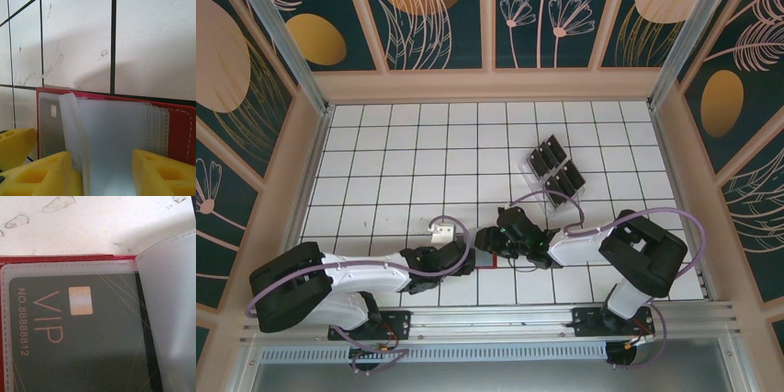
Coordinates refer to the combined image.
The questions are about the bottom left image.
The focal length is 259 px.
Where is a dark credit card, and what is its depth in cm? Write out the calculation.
Position in the image: (79, 372)
Opposite edges: (14, 377), (158, 371)
Size in pixels = sqrt((158 - 14)^2 + (377 - 371)^2) = 144 px
Real size ≈ 5.3 cm
Distance = focal length * real size / size in pixels = 259 * 5.3 / 144 = 9.5 cm
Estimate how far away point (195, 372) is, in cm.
9.4
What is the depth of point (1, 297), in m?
0.096
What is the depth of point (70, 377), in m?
0.092
